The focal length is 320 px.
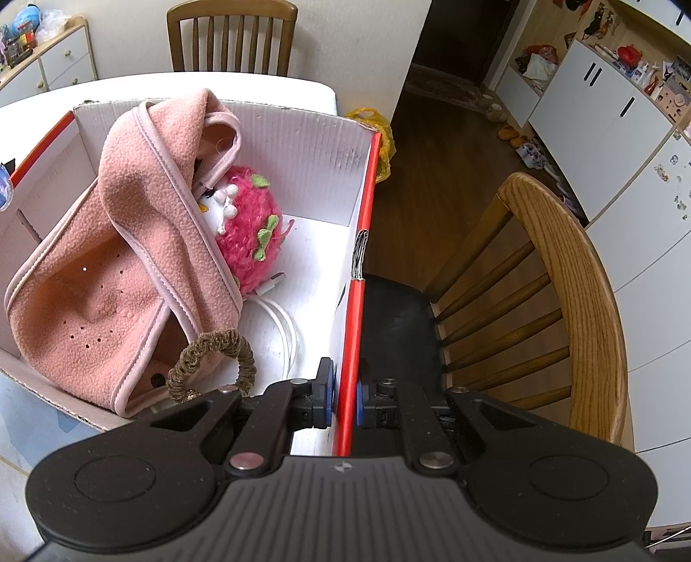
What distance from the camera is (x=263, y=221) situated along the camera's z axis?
0.604 feet

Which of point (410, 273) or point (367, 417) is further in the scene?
point (410, 273)

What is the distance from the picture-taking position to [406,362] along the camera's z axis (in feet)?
1.96

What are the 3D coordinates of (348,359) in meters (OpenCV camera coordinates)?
(0.000, 0.026, 0.112)

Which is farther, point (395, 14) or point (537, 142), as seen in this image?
point (537, 142)

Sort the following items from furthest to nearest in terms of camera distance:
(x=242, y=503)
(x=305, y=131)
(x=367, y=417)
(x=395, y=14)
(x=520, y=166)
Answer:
(x=520, y=166)
(x=395, y=14)
(x=305, y=131)
(x=367, y=417)
(x=242, y=503)

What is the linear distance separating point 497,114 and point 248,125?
2.48m

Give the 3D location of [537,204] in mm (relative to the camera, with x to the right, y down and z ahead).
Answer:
(249, -109, 362)

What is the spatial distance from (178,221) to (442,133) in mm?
1995

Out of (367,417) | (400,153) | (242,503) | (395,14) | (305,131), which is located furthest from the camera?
(400,153)

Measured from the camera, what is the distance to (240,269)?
17.5 cm

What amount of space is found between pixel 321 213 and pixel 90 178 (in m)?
0.23

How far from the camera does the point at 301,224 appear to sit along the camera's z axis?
0.887 feet

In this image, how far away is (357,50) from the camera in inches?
35.26

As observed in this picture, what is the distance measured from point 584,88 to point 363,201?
2.07 metres

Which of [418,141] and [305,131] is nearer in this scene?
[305,131]

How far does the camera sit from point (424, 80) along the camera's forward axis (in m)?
2.12

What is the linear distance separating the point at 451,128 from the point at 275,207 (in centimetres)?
204.2

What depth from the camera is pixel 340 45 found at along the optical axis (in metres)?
0.88

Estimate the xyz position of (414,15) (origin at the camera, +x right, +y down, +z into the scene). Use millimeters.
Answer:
(217, -892, 758)

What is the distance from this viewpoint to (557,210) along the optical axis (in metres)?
0.34

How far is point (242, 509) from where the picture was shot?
0.133ft

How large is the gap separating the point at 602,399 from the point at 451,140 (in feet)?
6.12
